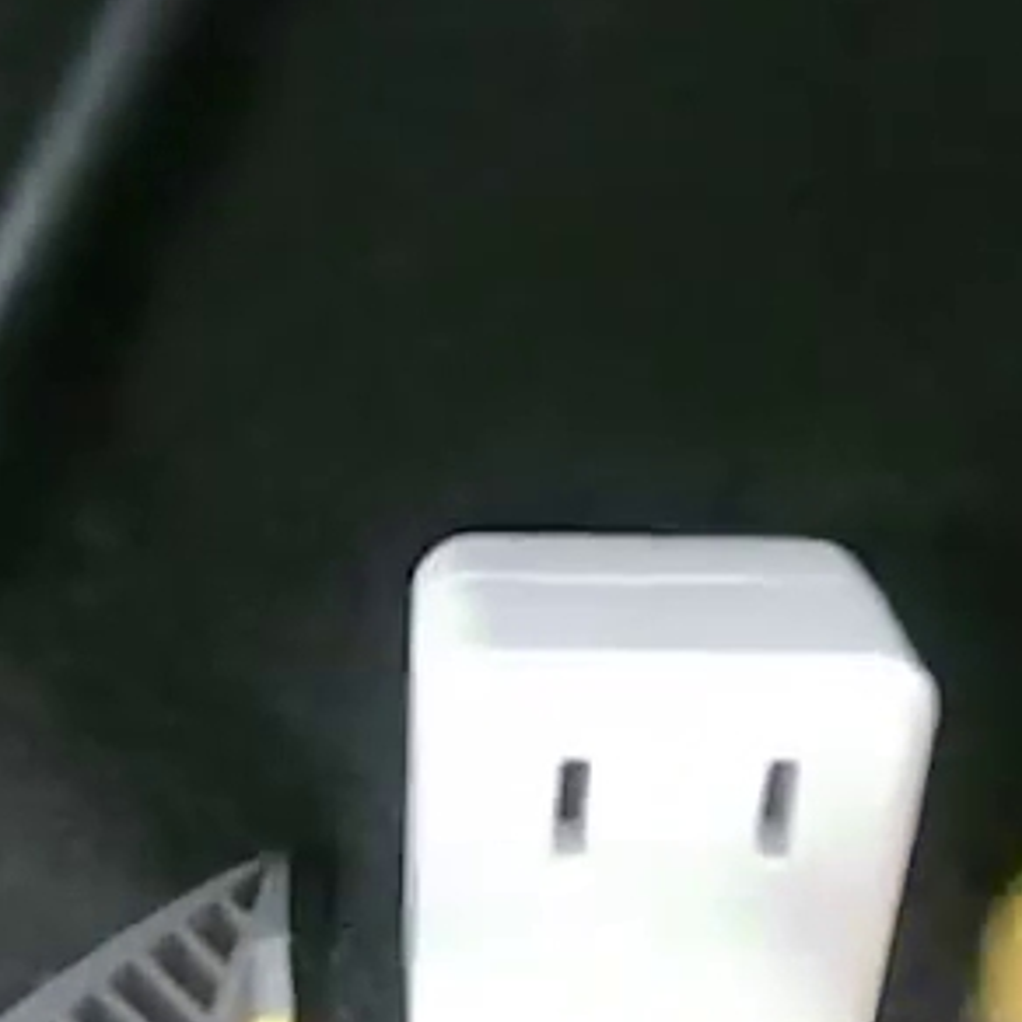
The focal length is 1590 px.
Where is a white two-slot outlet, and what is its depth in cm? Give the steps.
Position in the image: (673, 733)
Endpoints: (406, 906), (892, 915)
Size in the image = √((892 - 406)² + (915 - 906)²) = 486 px
Actual size ≈ 3.0 cm
Distance = focal length × actual size / size in the image = 1590 × 3.0 / 486 = 9.8 cm
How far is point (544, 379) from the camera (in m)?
0.104
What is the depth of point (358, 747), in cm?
11.6
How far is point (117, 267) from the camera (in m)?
0.101
